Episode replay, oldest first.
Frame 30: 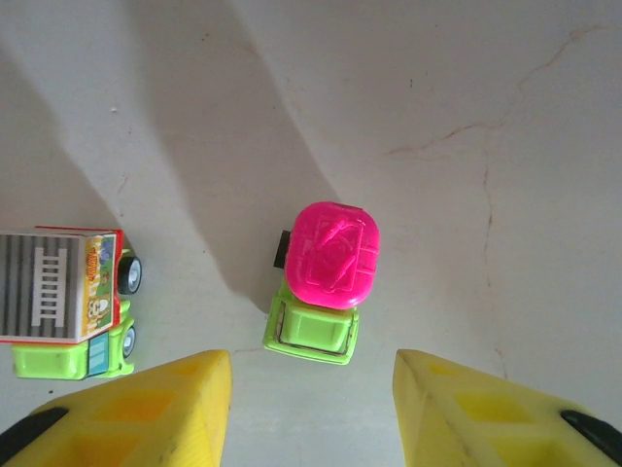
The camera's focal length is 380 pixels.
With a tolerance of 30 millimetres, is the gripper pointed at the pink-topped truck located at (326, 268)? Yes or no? yes
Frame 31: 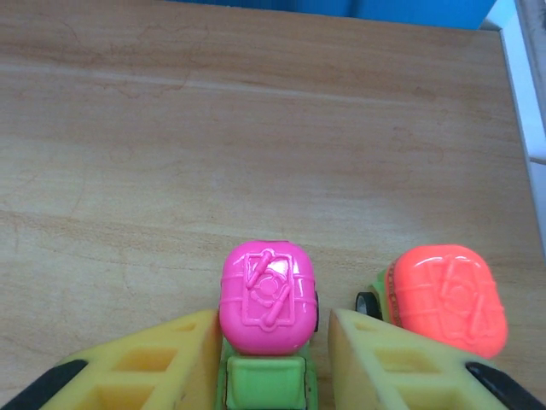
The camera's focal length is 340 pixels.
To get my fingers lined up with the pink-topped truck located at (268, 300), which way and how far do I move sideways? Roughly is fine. It comes to 2 millimetres left.
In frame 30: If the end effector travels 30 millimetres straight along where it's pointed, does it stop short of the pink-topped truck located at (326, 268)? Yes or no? no
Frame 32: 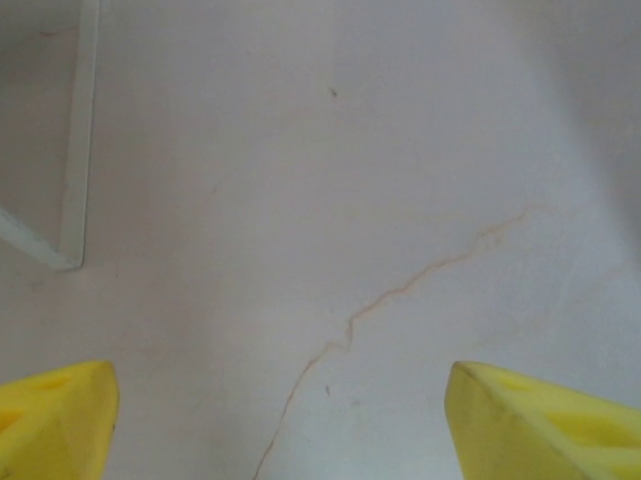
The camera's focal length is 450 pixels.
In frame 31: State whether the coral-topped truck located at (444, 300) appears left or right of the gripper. I'd say right.
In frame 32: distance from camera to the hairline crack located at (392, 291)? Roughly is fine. Roughly 197 millimetres.
